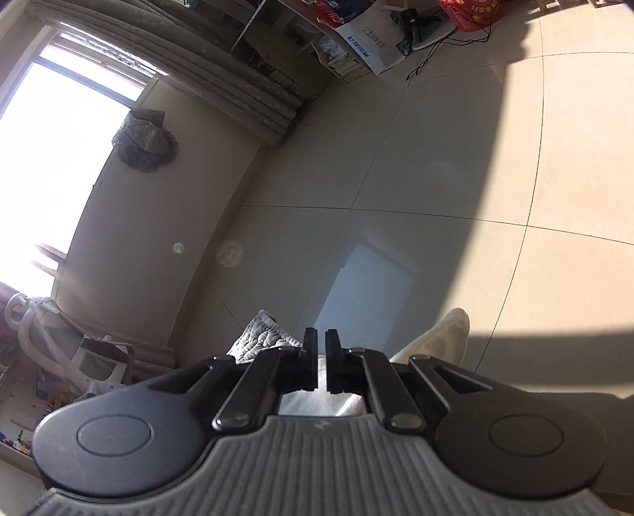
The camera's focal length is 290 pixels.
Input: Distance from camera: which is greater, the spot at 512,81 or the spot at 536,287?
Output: The spot at 512,81, by depth.
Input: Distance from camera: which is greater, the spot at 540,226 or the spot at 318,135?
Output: The spot at 318,135, by depth.
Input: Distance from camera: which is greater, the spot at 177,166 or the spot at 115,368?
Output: The spot at 177,166, by depth.
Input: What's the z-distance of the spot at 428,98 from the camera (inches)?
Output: Roughly 35.1 in.
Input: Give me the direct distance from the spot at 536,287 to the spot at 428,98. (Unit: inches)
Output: The distance is about 31.1 in.
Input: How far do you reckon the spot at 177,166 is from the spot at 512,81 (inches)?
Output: Straight line: 77.9 in.
